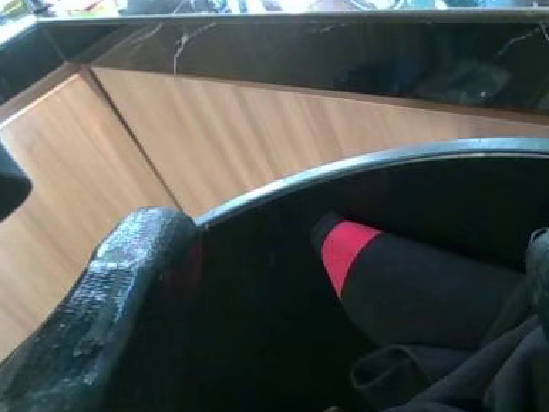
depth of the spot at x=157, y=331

7.6 cm.

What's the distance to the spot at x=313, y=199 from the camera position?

22.3 cm.

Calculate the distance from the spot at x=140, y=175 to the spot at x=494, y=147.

117.1 cm.

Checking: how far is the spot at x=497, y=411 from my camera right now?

14.5 cm.

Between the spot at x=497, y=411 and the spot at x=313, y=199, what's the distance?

10.4 cm.

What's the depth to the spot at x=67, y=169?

120.5 cm.

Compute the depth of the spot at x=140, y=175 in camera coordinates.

130.5 cm.

